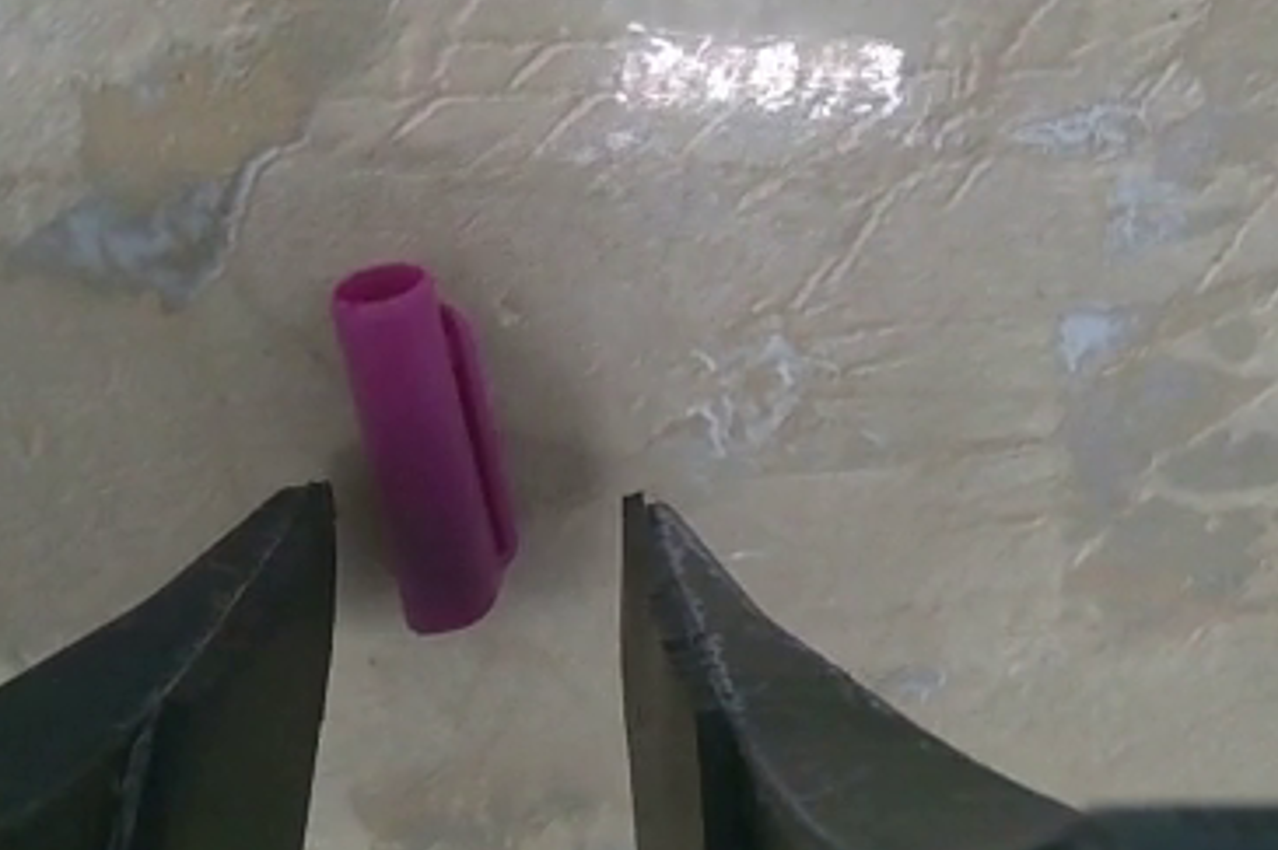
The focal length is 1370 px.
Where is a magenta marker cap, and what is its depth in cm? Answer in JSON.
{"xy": [407, 348], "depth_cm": 14.0}
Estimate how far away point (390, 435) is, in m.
0.145
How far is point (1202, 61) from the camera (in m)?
0.153
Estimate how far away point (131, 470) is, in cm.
15.1
